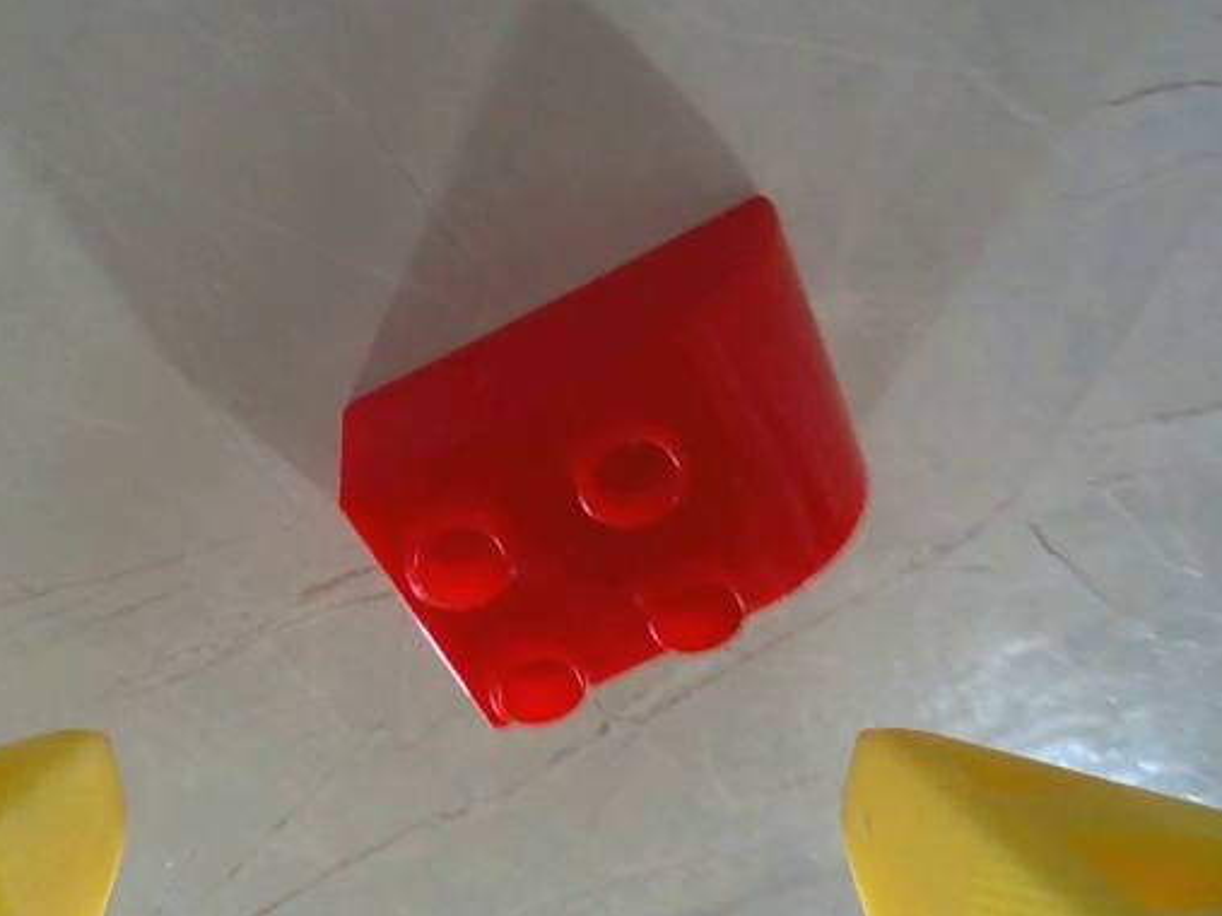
Q1. How far into the scene is the red lego near (x=589, y=490), counting from the camera? A rough figure will do. Spell it out.
A1. three inches

Q2. Can I get the width of the red lego near (x=589, y=490)? A rough figure will do. Spell it out.
A2. two inches

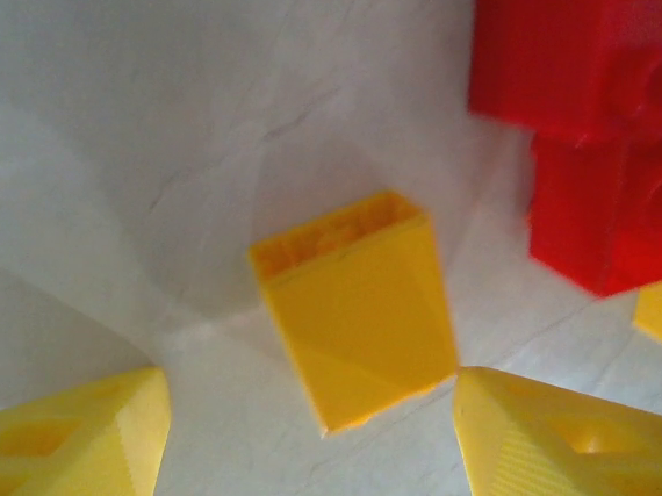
Q3. How far into the scene is the square yellow brick near (x=352, y=286), counting from the camera? A rough figure will do. Spell it out.
A3. three inches

